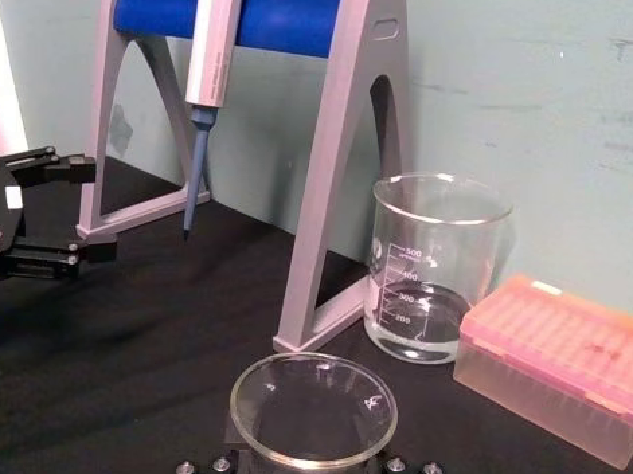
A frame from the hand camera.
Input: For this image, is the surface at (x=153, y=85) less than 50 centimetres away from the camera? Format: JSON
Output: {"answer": false}
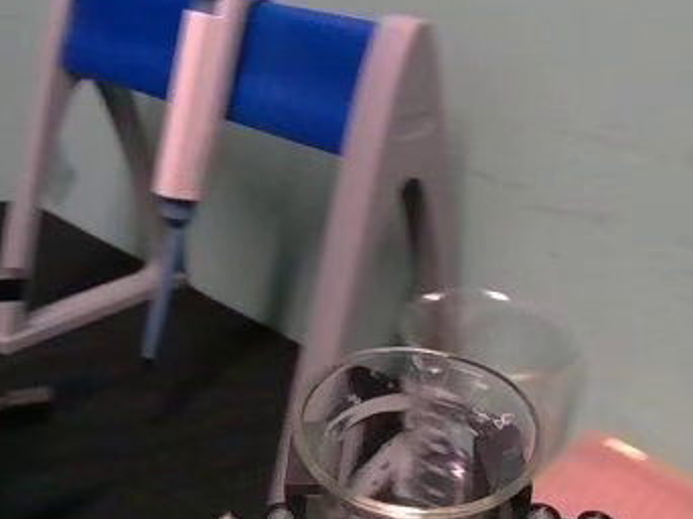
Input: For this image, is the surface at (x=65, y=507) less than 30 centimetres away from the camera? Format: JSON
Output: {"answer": false}
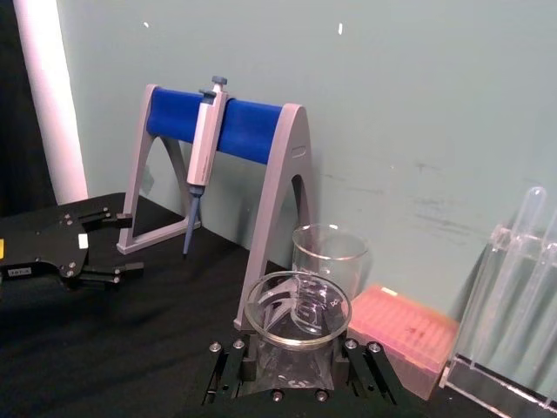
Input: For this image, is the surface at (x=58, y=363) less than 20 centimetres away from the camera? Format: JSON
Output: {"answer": false}
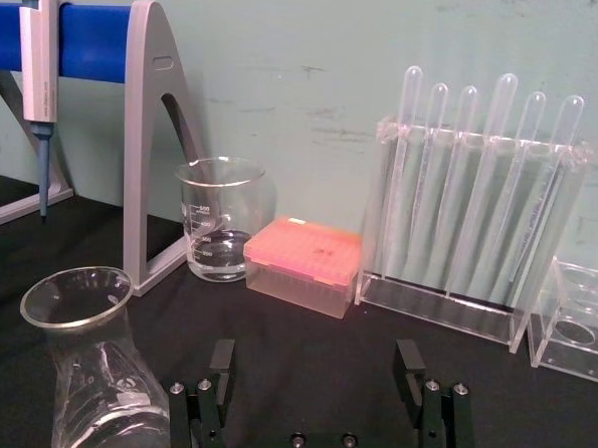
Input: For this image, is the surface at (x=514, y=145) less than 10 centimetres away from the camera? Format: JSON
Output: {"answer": false}
